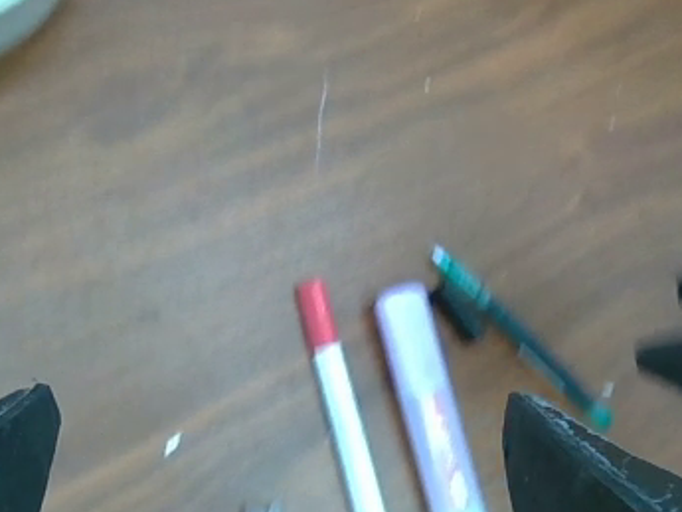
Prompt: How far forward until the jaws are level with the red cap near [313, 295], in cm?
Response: The red cap near [313, 295] is 13.9 centimetres ahead.

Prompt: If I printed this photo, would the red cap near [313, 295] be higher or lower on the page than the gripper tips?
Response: In the photo, the red cap near [313, 295] appears higher than the gripper tips.

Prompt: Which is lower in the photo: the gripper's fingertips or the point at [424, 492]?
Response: In the photo, the point at [424, 492] appears lower than the gripper's fingertips.

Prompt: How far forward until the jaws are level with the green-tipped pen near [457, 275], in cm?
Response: The green-tipped pen near [457, 275] is 16.1 centimetres ahead.

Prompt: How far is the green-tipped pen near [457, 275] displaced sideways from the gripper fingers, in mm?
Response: Best guess: 74 millimetres to the right.

